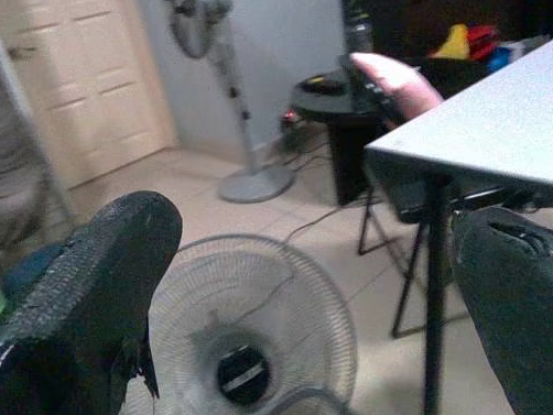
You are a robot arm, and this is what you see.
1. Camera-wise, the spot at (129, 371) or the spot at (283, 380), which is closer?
The closer one is the spot at (129, 371).
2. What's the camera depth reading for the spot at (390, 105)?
0.948 m from the camera.
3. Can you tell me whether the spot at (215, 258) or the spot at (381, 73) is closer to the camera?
The spot at (215, 258) sits closer.
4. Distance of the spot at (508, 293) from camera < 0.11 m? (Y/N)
Y
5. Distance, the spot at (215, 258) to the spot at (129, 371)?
Looks like 0.674 m.
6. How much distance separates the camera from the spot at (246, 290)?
It's roughly 0.761 m from the lens.
